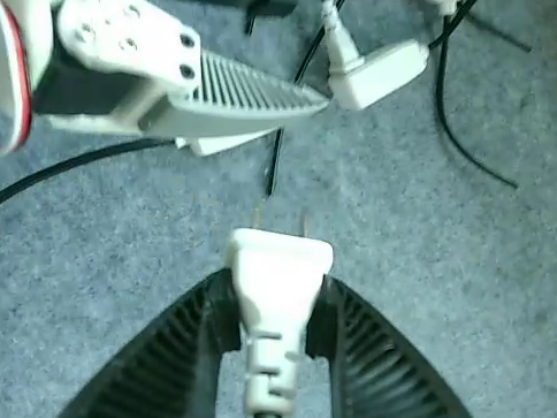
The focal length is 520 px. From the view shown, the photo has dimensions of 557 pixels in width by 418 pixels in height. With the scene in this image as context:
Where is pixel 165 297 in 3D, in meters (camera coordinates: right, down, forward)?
(-0.061, 0.047, 0.284)

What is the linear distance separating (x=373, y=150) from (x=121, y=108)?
0.184m

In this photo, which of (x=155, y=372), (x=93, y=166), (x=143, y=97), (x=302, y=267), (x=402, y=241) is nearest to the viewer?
(x=155, y=372)

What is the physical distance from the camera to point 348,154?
0.306 meters

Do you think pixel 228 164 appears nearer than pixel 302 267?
No

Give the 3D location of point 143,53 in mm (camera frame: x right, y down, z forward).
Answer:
(-37, -43, 145)

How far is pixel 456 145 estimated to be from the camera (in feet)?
1.057

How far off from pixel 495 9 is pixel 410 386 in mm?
305

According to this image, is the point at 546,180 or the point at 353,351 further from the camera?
the point at 546,180

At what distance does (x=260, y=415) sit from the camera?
0.107 metres

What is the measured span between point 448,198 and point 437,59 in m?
0.088

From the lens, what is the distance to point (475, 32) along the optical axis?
322 mm

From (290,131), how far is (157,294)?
115 millimetres

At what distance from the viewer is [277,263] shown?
12.3cm

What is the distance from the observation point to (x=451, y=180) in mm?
331

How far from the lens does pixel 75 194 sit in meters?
0.264

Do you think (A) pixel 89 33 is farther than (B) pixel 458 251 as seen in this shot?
No

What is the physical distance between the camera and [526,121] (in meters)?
0.343

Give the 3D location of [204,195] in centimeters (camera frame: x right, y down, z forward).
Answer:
(-4.0, -0.8, 28.3)

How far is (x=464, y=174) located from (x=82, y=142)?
0.753ft

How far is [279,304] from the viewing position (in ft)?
0.387

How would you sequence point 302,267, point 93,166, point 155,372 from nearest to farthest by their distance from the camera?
point 155,372 < point 302,267 < point 93,166

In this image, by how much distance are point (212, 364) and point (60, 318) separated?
0.192 meters
